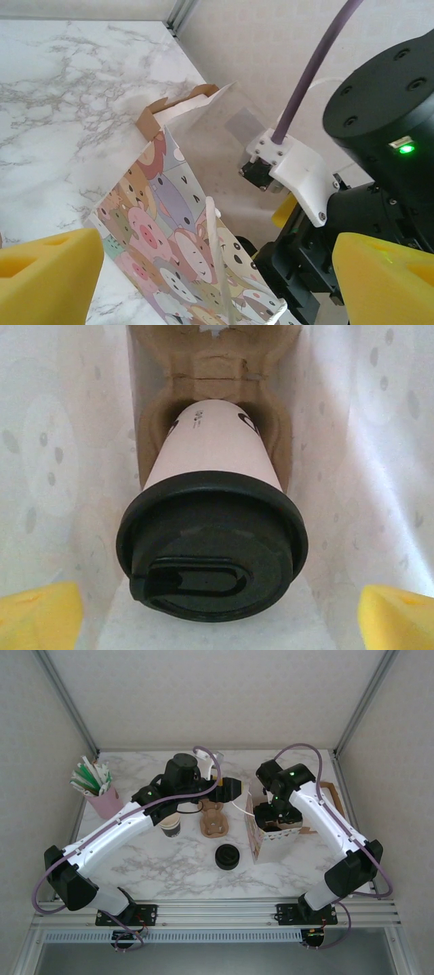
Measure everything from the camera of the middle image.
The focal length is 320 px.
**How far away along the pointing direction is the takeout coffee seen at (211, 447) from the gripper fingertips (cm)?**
8.0cm or so.

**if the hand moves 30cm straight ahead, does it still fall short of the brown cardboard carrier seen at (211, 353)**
no

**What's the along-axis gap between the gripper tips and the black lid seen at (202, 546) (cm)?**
3.7cm forward.

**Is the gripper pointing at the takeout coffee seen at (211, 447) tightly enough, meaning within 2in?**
yes

